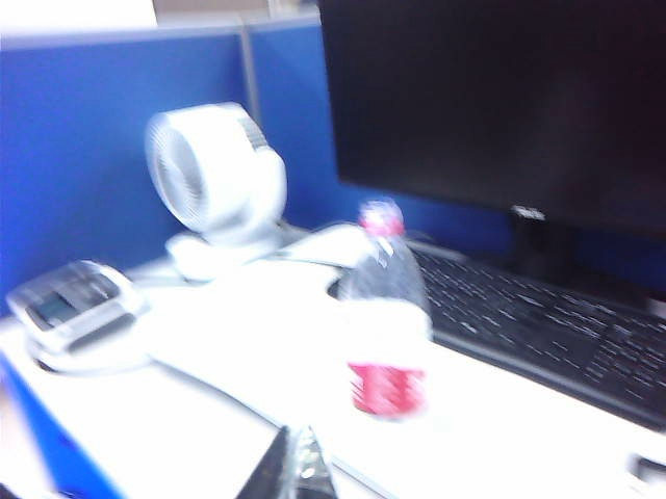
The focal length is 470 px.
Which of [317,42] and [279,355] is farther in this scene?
[317,42]

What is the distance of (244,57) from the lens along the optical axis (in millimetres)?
1011

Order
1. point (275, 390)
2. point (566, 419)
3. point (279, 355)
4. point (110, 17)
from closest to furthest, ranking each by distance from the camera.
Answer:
1. point (566, 419)
2. point (275, 390)
3. point (279, 355)
4. point (110, 17)

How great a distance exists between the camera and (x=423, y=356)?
15.76 inches

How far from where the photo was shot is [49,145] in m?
0.774

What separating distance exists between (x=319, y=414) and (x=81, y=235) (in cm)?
60.2

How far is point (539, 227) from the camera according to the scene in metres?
0.595

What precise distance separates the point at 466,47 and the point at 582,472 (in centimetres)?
43.4

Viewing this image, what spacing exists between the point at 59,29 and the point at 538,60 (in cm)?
71.3

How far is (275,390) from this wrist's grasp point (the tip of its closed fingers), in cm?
43.1

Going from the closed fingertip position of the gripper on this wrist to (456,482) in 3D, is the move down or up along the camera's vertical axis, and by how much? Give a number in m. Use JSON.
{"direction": "down", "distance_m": 0.156}

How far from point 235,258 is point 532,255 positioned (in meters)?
0.493

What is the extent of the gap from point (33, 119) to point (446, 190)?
64.9 cm

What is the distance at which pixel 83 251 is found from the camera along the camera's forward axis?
0.851 meters

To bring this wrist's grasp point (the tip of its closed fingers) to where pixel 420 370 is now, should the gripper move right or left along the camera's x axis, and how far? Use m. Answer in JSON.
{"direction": "right", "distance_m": 0.079}

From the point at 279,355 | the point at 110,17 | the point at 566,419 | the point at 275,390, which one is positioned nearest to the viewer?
the point at 566,419

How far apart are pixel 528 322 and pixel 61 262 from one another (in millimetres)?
757

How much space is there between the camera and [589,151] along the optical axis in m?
0.487

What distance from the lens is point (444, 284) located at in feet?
2.077

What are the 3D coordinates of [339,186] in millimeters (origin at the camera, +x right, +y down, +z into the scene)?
(1, -125, 957)

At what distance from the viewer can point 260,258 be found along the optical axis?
0.877 meters

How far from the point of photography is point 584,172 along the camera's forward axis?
499 millimetres

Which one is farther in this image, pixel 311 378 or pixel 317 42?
pixel 317 42

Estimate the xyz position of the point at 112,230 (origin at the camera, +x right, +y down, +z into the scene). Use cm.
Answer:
(-41.9, -3.3, 88.1)

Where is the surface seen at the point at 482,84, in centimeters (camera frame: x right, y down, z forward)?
(16.0, -18.3, 53.2)

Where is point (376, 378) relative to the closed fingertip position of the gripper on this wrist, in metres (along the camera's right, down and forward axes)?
(0.040, 0.075, 0.308)

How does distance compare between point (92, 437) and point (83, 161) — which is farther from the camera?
point (83, 161)
